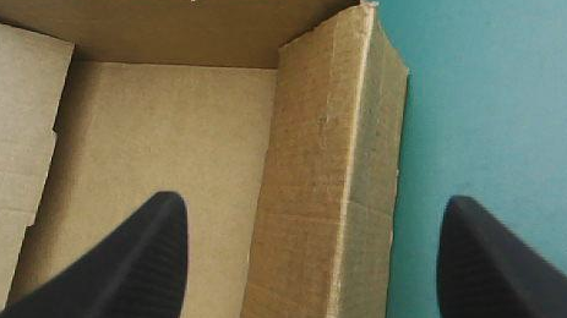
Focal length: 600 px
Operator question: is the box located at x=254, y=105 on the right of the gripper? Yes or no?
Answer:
no
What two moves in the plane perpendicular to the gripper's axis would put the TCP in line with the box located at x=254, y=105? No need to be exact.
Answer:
3 cm left, then 7 cm down
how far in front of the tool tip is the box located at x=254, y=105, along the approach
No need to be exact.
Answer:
24 cm
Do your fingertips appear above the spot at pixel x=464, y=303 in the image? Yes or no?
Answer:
yes
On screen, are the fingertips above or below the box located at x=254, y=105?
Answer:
below
